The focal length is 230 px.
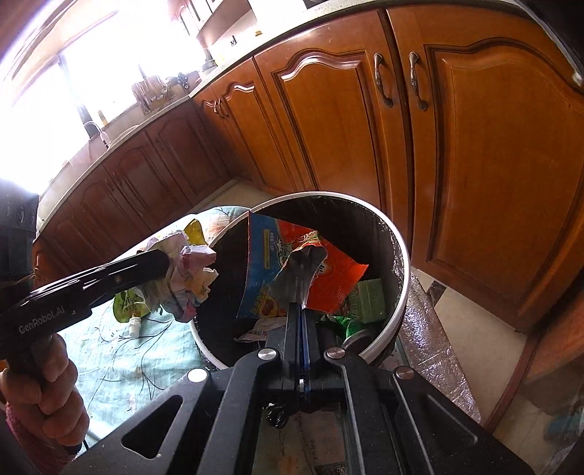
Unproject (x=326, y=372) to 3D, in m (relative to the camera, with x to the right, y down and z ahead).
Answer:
(0.011, 0.045, 0.074)

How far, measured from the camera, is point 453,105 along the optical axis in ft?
0.810

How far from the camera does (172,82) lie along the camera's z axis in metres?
1.171

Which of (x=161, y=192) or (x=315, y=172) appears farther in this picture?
(x=161, y=192)

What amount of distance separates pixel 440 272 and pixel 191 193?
150.6 centimetres

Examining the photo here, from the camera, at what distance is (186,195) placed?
1400 mm

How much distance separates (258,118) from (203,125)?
0.744 m

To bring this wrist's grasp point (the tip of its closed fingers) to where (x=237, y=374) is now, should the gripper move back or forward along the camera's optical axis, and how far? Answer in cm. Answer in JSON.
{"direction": "back", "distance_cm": 6.3}

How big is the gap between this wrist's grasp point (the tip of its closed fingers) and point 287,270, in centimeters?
2.6

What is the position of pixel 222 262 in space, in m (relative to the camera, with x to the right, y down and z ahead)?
(-0.082, 0.013, 0.243)

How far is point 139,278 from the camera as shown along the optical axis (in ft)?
0.372

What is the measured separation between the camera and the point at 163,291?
13.7 cm

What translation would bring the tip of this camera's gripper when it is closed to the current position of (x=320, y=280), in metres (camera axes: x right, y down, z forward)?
(0.015, -0.017, 0.017)

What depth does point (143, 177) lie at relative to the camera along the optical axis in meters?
1.150

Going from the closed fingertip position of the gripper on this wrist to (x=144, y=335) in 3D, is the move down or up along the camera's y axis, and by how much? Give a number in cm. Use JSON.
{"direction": "down", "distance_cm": 7.2}

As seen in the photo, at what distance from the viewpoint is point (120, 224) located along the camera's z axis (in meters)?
1.167

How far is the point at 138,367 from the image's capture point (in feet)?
0.625

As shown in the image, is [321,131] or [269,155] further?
[269,155]

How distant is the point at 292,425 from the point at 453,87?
50.3 cm

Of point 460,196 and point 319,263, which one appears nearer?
point 319,263

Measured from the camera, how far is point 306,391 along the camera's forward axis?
6.8cm

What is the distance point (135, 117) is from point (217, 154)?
813 millimetres

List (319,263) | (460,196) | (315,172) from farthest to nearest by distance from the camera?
(315,172)
(460,196)
(319,263)

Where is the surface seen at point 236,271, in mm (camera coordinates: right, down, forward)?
(-71, 24, 260)

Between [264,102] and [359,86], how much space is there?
0.396m

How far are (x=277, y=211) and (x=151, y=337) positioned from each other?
0.222m

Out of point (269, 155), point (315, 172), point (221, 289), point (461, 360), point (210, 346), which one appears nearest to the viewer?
point (210, 346)
